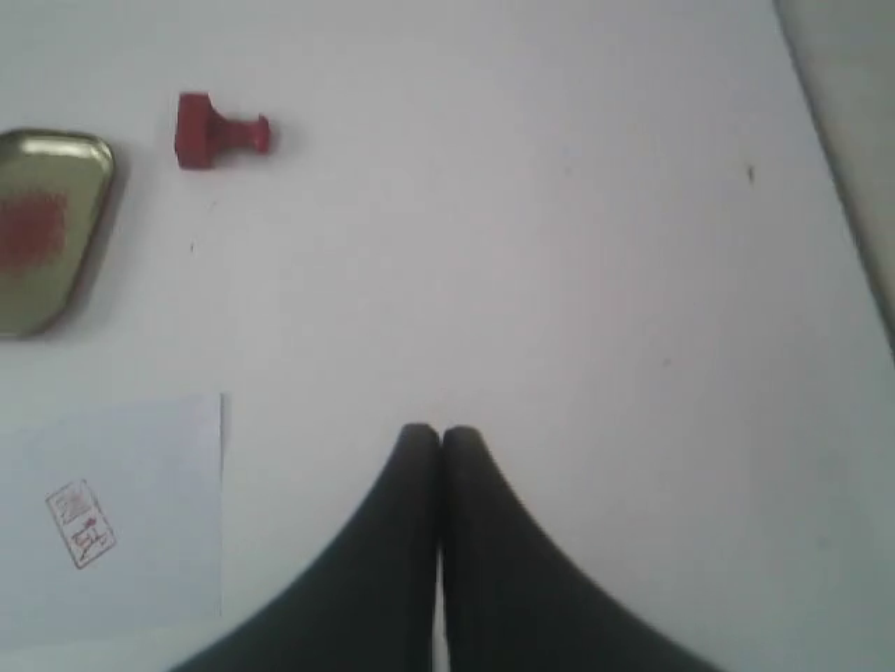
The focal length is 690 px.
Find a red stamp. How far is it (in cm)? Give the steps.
Location: (214, 130)
Endpoints: (176, 131), (271, 131)
Apparent size = 271 - 176 = 95 px
Actual size ≈ 5.9 cm
Depth = focal length * actual size / apparent size = 690 * 5.9 / 95 = 42.9 cm
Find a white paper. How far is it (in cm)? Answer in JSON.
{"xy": [112, 518], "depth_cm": 35.2}
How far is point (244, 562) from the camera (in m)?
0.342
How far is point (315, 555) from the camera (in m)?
0.344
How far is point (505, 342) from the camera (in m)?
0.396
